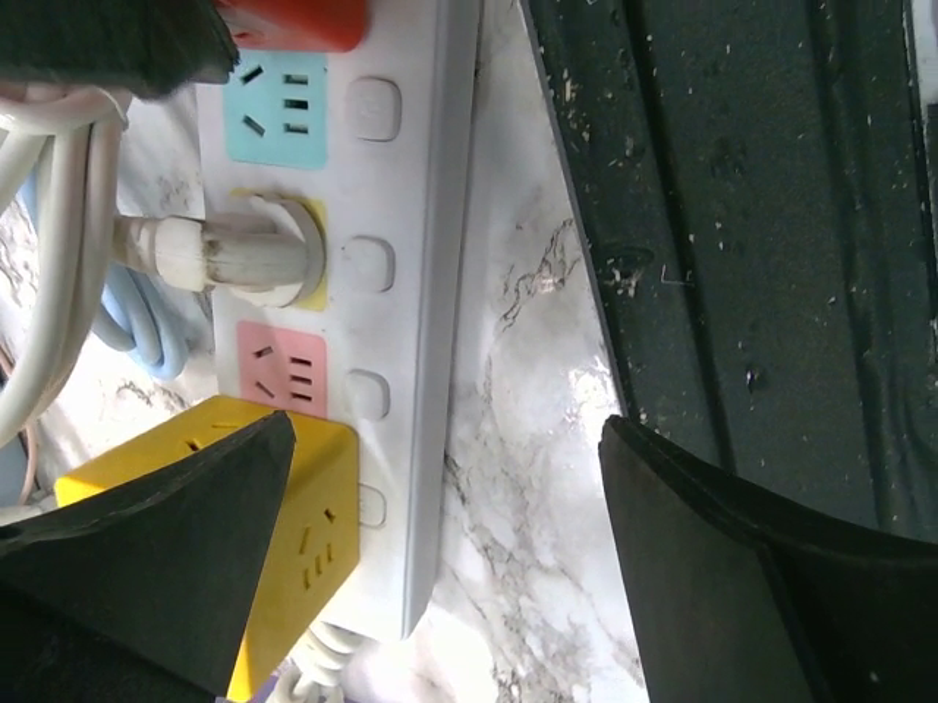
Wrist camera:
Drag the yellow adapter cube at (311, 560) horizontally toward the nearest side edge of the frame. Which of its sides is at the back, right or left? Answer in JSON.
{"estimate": "right"}
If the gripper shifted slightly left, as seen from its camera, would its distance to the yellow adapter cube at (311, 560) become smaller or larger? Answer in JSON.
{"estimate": "smaller"}
